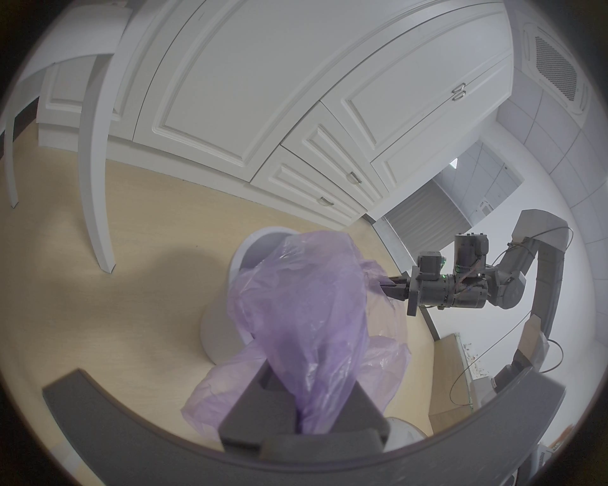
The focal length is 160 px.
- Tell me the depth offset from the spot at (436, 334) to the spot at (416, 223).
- About 303.6 centimetres further away.
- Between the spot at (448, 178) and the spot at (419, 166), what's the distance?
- I'd say 522.7 centimetres.
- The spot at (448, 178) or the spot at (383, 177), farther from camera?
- The spot at (448, 178) is the more distant one.
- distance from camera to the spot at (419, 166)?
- Depth: 81.0 centimetres.
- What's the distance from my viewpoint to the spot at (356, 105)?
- Depth: 42.1 centimetres.
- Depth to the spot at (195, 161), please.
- Estimated at 41.1 centimetres.
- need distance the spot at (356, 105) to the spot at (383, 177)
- They're about 47.2 centimetres apart.
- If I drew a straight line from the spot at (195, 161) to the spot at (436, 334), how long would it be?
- Just about 292.5 centimetres.
